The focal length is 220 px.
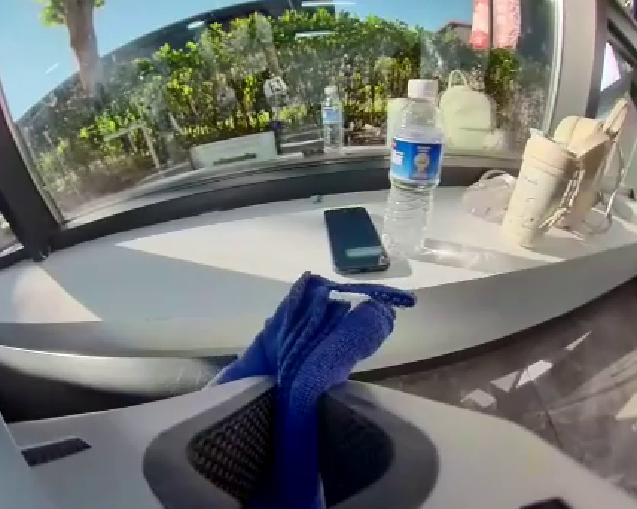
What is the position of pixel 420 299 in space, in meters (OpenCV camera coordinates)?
(0.146, 0.063, 0.306)

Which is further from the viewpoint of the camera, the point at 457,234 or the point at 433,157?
the point at 457,234

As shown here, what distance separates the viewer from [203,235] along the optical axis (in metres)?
0.422

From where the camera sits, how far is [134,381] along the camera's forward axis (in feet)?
0.354

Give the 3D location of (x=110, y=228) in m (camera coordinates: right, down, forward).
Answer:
(-0.560, -0.078, 0.465)

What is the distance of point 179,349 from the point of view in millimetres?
302

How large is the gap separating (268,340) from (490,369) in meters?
0.753

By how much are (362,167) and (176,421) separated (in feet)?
1.767

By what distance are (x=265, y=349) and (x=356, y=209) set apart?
0.373m

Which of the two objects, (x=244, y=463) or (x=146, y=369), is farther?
(x=146, y=369)

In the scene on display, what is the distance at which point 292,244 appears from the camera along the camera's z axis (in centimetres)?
37.8

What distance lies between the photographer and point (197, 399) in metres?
0.068

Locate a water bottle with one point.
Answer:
[413,164]

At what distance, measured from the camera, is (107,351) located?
302mm

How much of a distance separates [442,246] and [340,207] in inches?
8.31

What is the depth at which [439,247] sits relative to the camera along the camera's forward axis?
35.2 centimetres

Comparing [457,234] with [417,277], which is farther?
[457,234]

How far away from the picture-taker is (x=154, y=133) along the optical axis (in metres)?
0.525

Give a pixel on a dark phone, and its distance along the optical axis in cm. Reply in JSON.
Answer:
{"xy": [356, 240], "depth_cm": 36.1}
